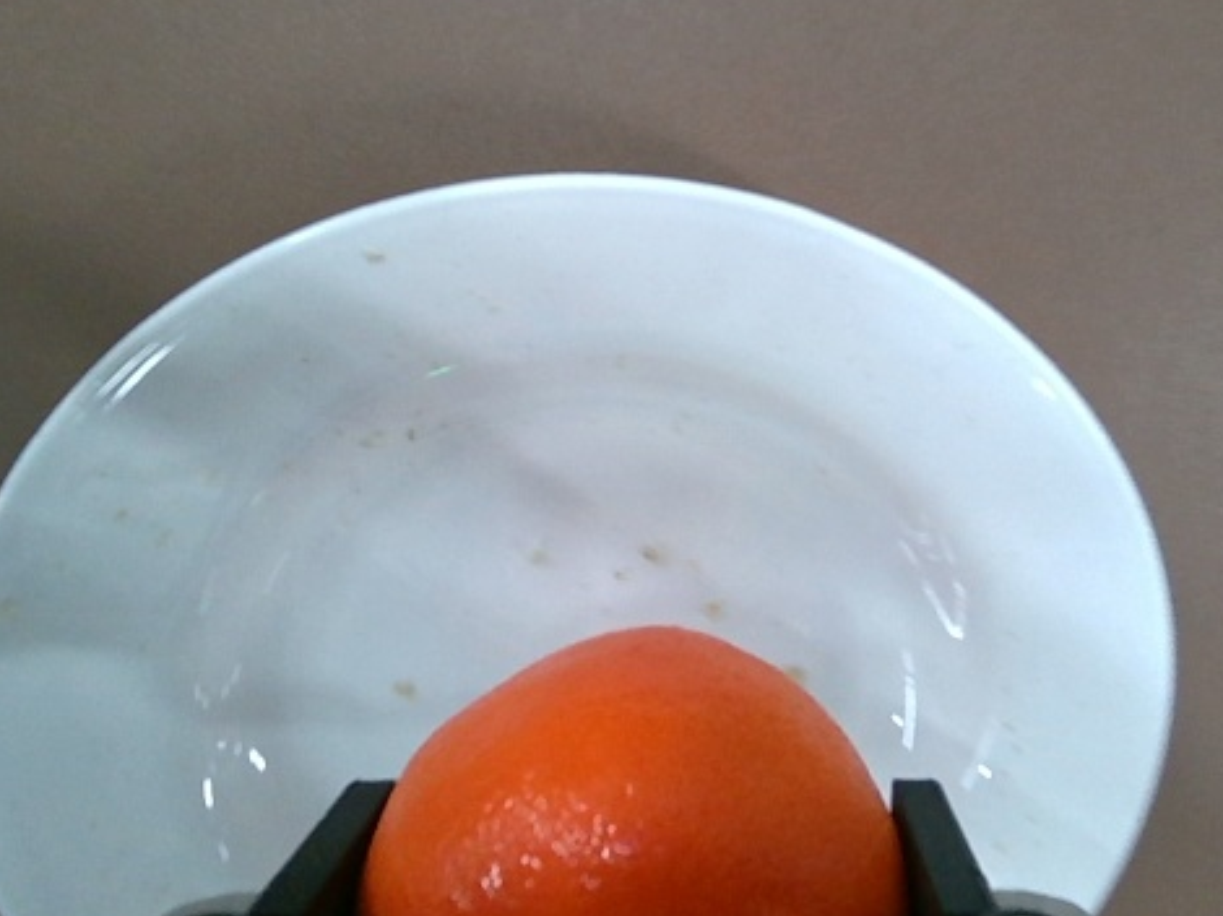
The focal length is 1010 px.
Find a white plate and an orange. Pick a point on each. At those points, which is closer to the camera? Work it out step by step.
White plate: at (542, 399), depth ≈ 19.0 cm
Orange: at (638, 854), depth ≈ 12.0 cm
Depths: 12.0 < 19.0
Closer to the camera: orange
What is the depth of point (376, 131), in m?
0.182
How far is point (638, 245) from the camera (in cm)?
16.3
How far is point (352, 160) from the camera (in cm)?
18.3
